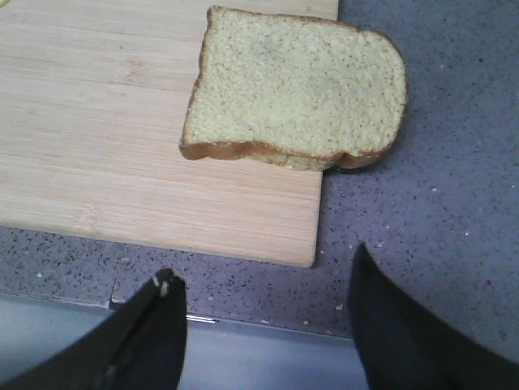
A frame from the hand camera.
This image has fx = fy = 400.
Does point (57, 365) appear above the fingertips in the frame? No
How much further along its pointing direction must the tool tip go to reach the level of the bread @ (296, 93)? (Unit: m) 0.173 m
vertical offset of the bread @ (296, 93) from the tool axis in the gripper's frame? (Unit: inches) Up: 1.4 in
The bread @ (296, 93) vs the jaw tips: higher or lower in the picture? Higher
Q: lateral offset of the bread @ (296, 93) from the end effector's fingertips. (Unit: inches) Right: 0.9 in
